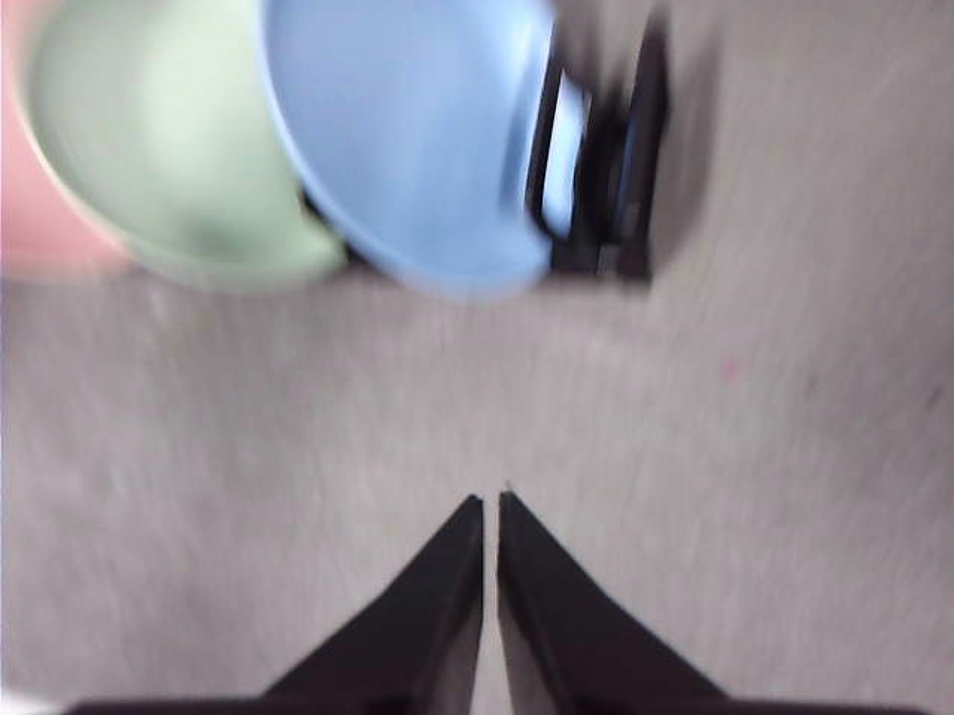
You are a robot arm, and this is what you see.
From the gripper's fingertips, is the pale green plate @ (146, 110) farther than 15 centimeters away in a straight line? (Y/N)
Y
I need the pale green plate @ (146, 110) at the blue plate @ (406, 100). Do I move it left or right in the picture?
right
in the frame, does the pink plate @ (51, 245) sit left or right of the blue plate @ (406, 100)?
left
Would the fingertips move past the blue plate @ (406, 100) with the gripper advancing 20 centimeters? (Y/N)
N
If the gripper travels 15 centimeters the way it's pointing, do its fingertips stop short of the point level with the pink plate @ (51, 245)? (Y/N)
Y
